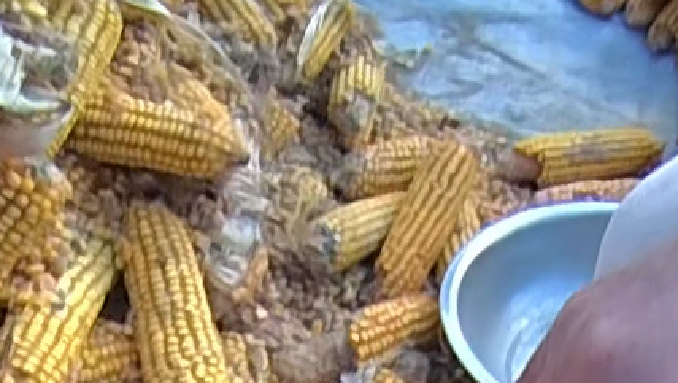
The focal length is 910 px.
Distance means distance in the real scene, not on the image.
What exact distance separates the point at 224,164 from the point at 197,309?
0.10 metres

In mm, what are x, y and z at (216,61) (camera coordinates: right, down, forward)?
(-103, -110, 762)

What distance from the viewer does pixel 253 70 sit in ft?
2.58

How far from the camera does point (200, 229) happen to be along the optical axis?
634mm

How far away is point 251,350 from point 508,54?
661 millimetres

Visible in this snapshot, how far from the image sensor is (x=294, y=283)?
30.37 inches

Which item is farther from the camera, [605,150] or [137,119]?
[605,150]

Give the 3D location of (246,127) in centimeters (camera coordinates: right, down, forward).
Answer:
(-7.3, -5.0, 71.6)

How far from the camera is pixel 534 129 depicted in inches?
41.83

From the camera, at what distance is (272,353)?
2.304 feet

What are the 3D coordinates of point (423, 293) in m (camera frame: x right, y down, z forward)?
(0.071, 0.086, 0.771)

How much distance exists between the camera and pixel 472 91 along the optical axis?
3.749ft

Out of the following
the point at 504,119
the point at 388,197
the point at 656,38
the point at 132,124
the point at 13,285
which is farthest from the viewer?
the point at 656,38

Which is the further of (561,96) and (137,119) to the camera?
(561,96)

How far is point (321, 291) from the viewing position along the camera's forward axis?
0.78m

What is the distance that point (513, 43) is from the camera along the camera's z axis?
48.43 inches

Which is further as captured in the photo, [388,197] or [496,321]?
[388,197]

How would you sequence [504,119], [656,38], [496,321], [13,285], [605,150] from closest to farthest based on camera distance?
[13,285]
[496,321]
[605,150]
[504,119]
[656,38]

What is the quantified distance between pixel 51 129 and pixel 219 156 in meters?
0.16

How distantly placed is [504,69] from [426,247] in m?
0.47

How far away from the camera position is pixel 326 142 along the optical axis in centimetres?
91.7

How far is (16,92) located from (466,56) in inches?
33.16

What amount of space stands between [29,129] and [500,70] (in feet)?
2.72
